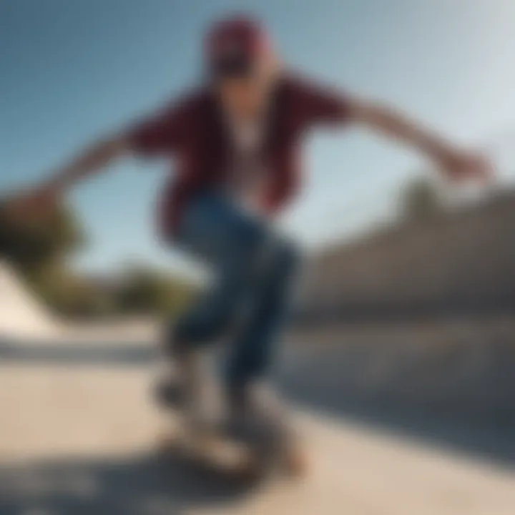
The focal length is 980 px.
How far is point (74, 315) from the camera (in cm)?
429.7
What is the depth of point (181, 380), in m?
4.191
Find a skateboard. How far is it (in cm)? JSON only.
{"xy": [227, 438], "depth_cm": 401.2}
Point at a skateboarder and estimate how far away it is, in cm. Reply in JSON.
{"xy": [241, 188], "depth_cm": 405.3}
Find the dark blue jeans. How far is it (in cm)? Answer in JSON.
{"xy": [236, 284], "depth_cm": 391.8}
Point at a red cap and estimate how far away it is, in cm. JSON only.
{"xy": [234, 45], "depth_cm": 383.9}
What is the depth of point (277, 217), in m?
4.082
